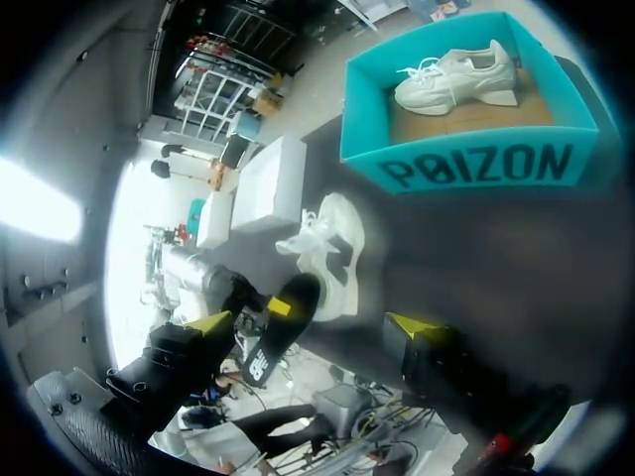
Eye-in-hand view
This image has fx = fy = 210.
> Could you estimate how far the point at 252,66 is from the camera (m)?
2.392
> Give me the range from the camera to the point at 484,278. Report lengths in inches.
9.6
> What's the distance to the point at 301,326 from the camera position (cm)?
36.3
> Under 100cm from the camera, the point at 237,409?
Nope
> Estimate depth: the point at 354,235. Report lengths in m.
0.445
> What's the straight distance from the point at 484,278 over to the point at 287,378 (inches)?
82.9
